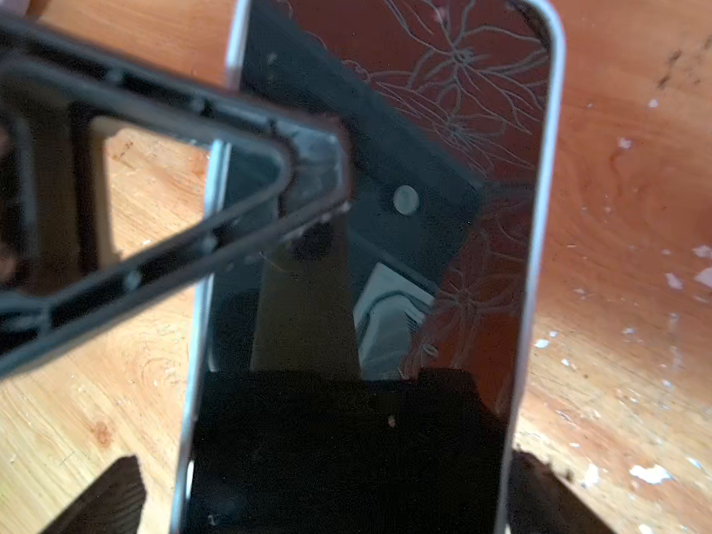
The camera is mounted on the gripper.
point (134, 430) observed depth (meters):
0.242
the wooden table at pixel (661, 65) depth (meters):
0.182
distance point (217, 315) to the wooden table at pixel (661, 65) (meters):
0.202
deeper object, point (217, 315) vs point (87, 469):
point (87, 469)
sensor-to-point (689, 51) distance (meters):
0.179
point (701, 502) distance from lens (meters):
0.175
